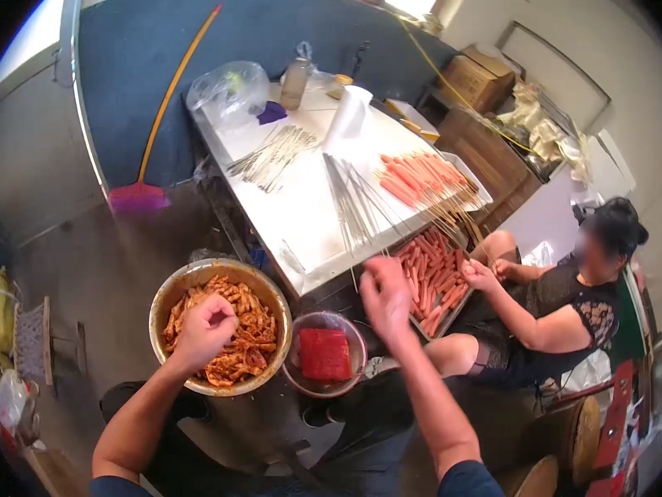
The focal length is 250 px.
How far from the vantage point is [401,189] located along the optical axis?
666 millimetres

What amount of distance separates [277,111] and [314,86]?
1.034ft

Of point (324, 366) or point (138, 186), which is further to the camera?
point (138, 186)

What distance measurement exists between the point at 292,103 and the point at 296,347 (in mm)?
760

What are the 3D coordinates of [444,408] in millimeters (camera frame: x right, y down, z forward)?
(176, 249, 311)

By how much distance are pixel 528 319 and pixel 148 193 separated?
1.407 m

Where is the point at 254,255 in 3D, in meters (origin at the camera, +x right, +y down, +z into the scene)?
(-0.252, 0.023, 0.814)

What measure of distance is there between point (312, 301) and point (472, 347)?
1.606 feet

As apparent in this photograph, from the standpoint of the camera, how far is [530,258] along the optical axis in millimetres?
1068

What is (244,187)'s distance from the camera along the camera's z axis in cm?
51.7

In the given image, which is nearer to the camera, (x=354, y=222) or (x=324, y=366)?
(x=354, y=222)

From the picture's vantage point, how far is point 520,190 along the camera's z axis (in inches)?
43.47

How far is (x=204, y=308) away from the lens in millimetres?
311

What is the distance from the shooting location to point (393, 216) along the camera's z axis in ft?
2.016

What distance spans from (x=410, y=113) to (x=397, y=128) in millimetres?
593

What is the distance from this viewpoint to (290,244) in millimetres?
478

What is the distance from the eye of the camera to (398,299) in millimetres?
374

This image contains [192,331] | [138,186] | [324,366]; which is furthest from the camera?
[138,186]

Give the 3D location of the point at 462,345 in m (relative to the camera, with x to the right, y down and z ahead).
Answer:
(0.332, 0.245, 0.549)

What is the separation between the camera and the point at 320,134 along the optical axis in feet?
2.333

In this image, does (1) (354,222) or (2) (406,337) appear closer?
(2) (406,337)

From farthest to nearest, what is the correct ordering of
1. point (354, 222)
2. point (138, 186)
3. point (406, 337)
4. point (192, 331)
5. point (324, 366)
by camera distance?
point (138, 186) > point (324, 366) > point (354, 222) > point (406, 337) > point (192, 331)

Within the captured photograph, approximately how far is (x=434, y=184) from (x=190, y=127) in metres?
0.930
